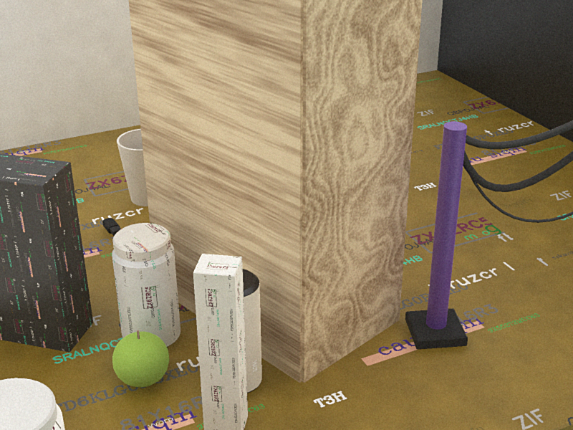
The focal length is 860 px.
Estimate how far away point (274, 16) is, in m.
0.77
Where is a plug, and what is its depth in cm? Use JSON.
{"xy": [111, 226], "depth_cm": 122.6}
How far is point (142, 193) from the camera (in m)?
1.29
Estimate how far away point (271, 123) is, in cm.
82.7
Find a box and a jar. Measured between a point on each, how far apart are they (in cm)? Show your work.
Box: at (221, 341), depth ~ 81.5 cm
Jar: at (146, 281), depth ~ 94.2 cm
Gap in the image plane ~ 10.3 cm
Depth gap = 94.2 - 81.5 = 12.7 cm
Distance = sqrt(gap in the image plane**2 + depth gap**2) = sqrt(10.3**2 + 12.7**2) = 16.4 cm
